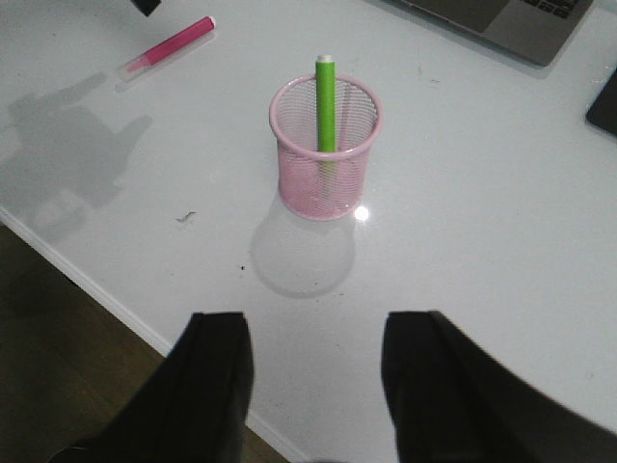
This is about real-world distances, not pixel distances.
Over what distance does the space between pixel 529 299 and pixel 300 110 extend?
0.819 ft

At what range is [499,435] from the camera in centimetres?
7.4

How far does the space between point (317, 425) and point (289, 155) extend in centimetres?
20.0

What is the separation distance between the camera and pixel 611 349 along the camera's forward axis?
0.378 meters

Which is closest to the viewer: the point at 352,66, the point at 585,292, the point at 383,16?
the point at 585,292

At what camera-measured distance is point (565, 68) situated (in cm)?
54.7

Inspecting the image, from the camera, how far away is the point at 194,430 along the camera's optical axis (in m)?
0.077

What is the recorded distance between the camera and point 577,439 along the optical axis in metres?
0.069

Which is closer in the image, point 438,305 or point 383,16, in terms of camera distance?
point 438,305

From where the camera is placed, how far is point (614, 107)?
0.513 meters

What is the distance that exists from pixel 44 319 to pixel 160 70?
92.4 centimetres

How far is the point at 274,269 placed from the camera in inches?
16.09

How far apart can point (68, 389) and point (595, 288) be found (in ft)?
3.659

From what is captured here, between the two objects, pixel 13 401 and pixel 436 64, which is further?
pixel 13 401

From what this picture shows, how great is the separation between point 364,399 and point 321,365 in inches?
1.59

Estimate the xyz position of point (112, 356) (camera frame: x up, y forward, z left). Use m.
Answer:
(-0.328, 1.154, 0.465)

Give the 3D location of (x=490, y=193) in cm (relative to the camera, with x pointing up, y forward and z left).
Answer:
(2.6, 45.4, -17.6)

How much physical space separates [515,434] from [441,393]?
0.056 ft

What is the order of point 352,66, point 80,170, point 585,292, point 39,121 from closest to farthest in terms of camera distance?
point 585,292, point 80,170, point 39,121, point 352,66

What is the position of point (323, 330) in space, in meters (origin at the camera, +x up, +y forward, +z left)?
(-0.088, 0.382, -0.015)

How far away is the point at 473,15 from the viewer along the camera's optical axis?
0.578 m

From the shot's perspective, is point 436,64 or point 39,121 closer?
point 39,121

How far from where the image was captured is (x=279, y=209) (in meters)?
0.440
